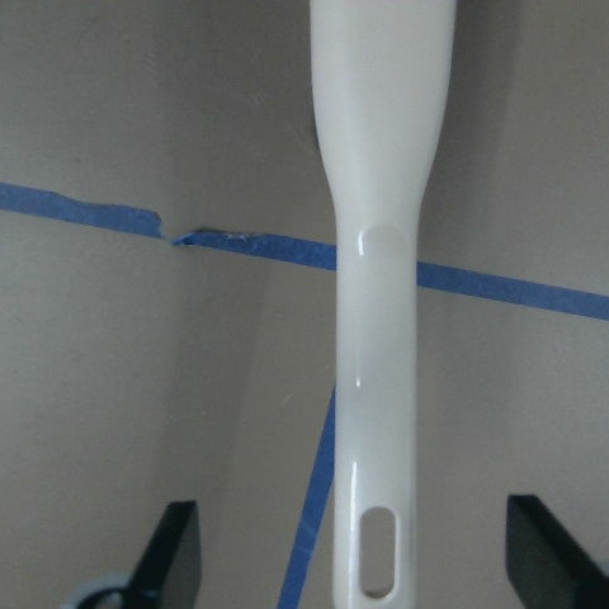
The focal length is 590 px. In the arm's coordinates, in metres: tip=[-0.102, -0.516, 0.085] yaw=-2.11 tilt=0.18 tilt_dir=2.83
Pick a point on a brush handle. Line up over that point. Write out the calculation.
Brush handle: pixel (381, 51)
Where the gripper would land: (349, 513)
Gap right in the picture: about 0.011 m
Gap up in the picture: about 0.121 m
Picture right, in the arm's axes = (cos(yaw), sin(yaw)) = (cos(-2.11), sin(-2.11)) = (-0.513, -0.858)
Picture up, in the arm's axes = (-sin(yaw), cos(yaw)) = (0.858, -0.513)
Move = gap right * picture right + gap up * picture up = 0.011 * (-0.513, -0.858) + 0.121 * (0.858, -0.513) = (0.098, -0.072) m
New position = tip + move = (-0.102, -0.516) + (0.098, -0.072) = (-0.004, -0.588) m
Distance to move = sqrt(0.098^2 + (-0.072)^2) = 0.122 m
Lined up to begin with (within 0.02 m)? 0.122 >= 0.02, so no
